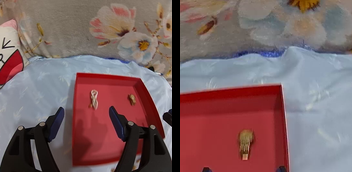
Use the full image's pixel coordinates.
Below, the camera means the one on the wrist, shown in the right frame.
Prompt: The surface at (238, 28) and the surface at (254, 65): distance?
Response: My estimate is 8.5 centimeters.

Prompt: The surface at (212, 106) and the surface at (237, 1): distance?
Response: My estimate is 19.8 centimeters.

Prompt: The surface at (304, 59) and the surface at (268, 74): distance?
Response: My estimate is 7.0 centimeters.

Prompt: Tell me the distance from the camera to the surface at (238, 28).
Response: The depth is 38.8 centimeters.

